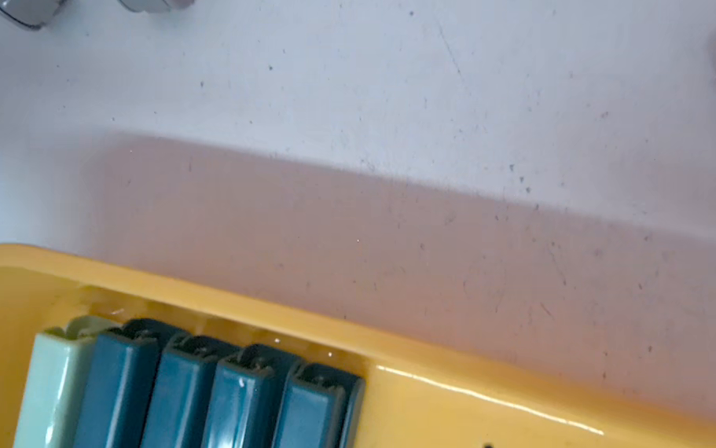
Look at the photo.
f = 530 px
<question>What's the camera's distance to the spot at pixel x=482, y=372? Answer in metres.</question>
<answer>~0.155 m</answer>
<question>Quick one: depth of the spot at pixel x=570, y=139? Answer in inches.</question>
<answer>~8.5 in</answer>
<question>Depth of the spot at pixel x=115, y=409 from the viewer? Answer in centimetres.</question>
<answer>~23.1 cm</answer>
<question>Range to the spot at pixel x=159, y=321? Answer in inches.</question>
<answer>~10.0 in</answer>
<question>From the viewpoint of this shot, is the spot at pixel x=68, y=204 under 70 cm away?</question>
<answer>yes</answer>
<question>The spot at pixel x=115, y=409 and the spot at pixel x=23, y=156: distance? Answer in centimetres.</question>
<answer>~14.0 cm</answer>
